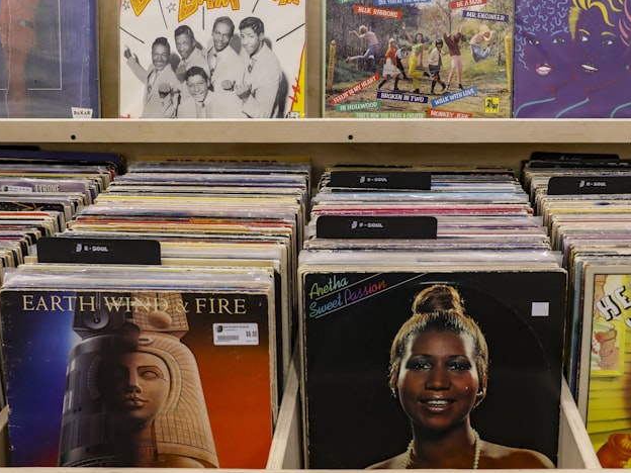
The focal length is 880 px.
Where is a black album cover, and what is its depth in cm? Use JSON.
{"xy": [427, 379], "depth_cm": 109.7}
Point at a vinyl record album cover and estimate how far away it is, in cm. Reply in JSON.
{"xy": [138, 377], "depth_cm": 108.1}
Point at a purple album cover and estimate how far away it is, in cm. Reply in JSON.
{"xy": [606, 26], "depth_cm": 140.1}
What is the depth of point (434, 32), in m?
1.394
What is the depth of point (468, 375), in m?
1.097
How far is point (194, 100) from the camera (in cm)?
140.0
